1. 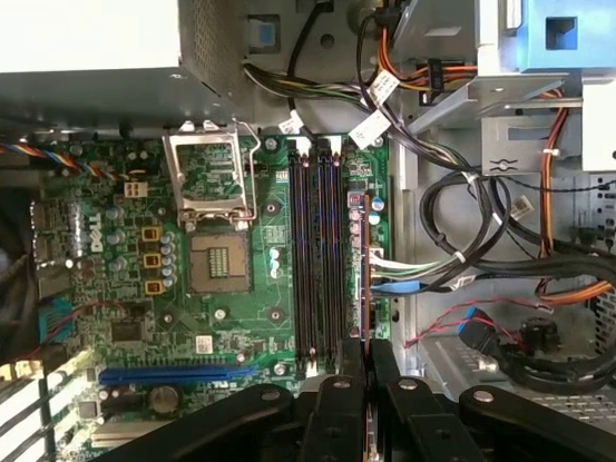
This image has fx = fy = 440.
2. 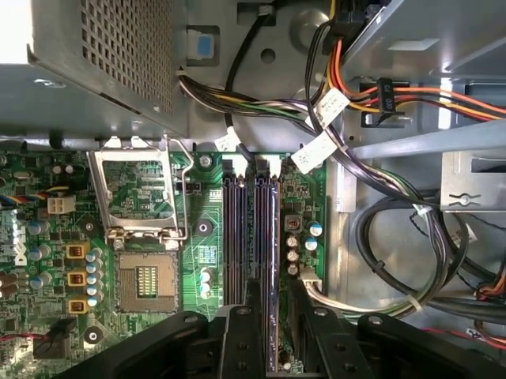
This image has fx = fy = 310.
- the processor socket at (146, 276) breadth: 1.5 in
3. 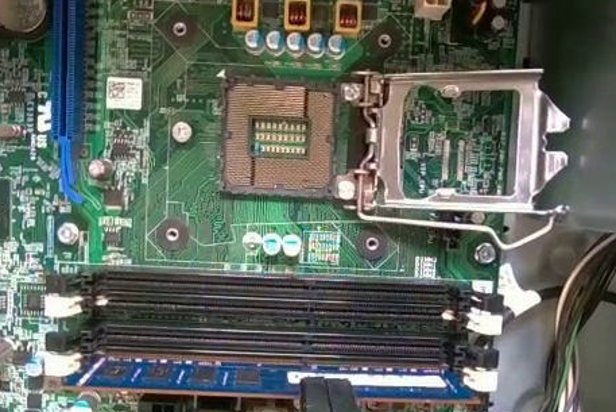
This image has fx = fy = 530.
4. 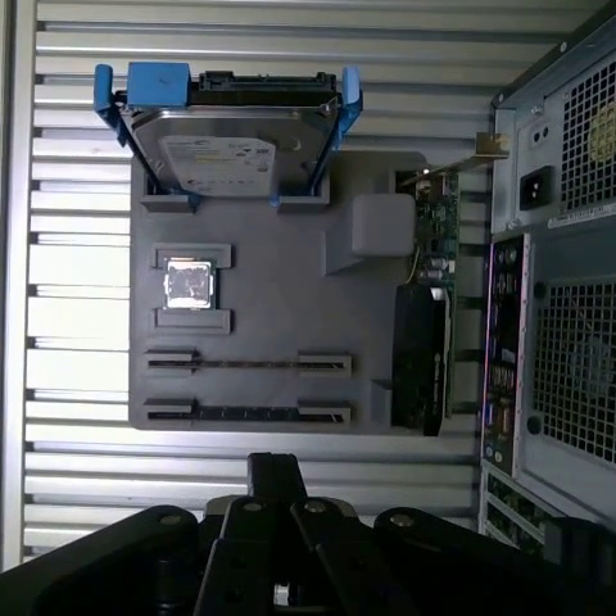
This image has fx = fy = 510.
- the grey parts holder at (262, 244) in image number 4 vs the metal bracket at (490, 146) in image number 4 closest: The metal bracket
